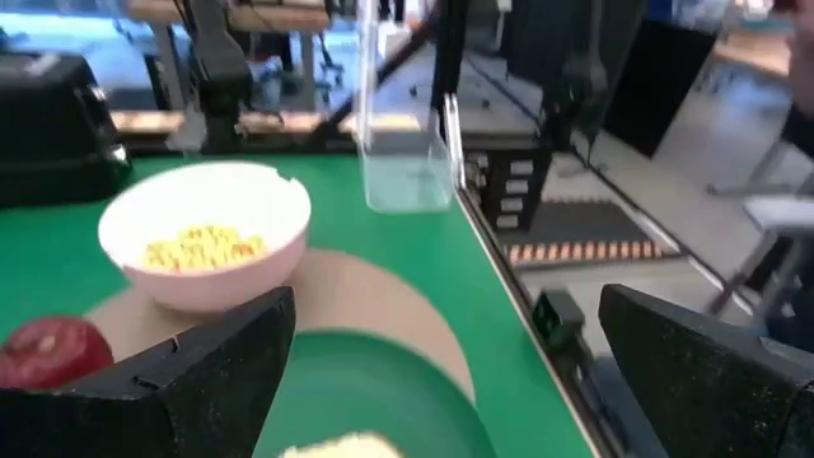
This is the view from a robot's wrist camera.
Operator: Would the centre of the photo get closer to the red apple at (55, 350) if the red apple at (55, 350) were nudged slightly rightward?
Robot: yes
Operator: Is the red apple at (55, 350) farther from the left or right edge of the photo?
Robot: right
